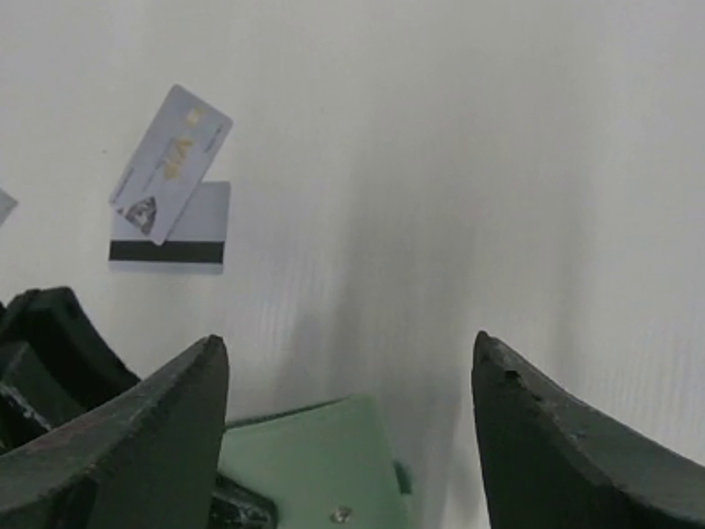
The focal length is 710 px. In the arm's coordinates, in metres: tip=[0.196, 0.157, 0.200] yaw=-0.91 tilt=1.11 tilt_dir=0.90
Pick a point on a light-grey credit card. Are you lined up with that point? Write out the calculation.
Light-grey credit card: at (184, 137)
Spot straight below the gripper: (534, 372)
Gap right in the image ≈ -0.198 m
Gap up in the image ≈ 0.139 m
Image right, in the arm's axes = (cos(yaw), sin(yaw)) = (cos(-0.91), sin(-0.91)) = (0.614, -0.790)
Image up, in the arm's axes = (-sin(yaw), cos(yaw)) = (0.790, 0.614)
Move = gap right × image right + gap up × image up = -0.198 × (0.614, -0.790) + 0.139 × (0.790, 0.614) = (-0.012, 0.242) m
Target = tip + move = (0.196, 0.157) + (-0.012, 0.242) = (0.184, 0.399) m
Distance to move = √((-0.012)² + 0.242²) = 0.242 m
Lined up (within 0.02 m)? 0.242 ≥ 0.02, so no
